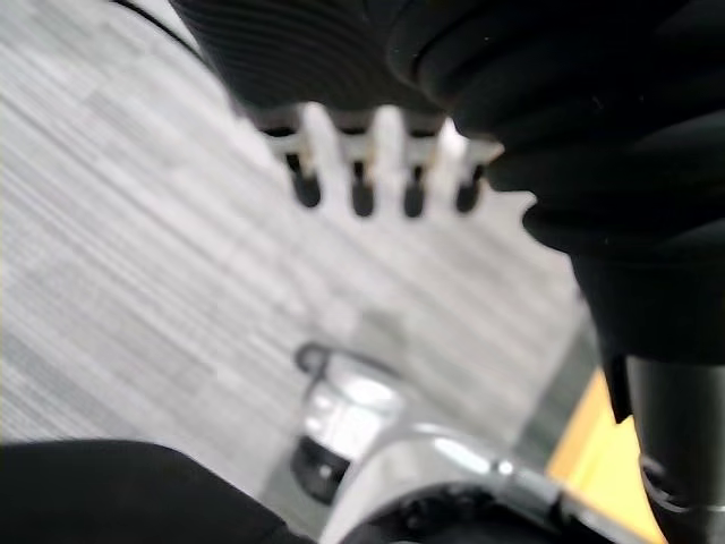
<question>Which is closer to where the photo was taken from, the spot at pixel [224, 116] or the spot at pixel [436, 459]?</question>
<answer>spot at pixel [436, 459]</answer>
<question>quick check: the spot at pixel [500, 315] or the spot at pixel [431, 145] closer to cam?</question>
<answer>spot at pixel [431, 145]</answer>
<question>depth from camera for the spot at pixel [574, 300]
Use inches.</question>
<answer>26.0</answer>
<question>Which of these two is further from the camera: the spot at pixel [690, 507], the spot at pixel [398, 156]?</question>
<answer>spot at pixel [398, 156]</answer>
